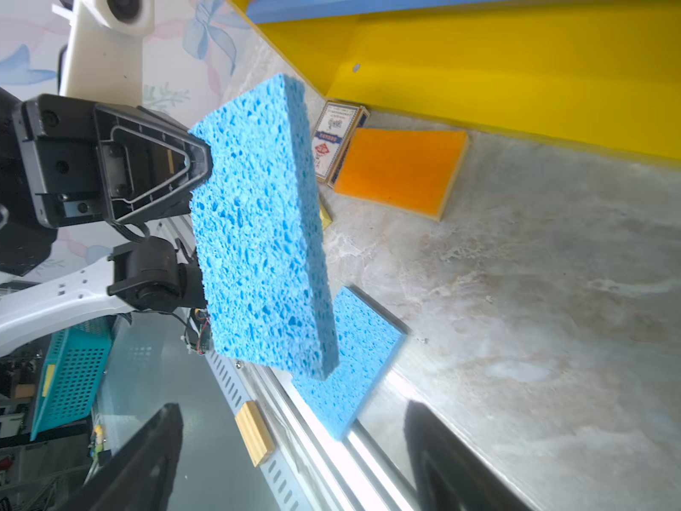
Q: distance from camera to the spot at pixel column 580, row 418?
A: 207 mm
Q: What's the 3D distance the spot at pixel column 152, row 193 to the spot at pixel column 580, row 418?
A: 291 mm
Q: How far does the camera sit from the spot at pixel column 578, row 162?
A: 233 mm
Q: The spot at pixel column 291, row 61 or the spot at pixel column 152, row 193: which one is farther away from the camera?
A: the spot at pixel column 291, row 61
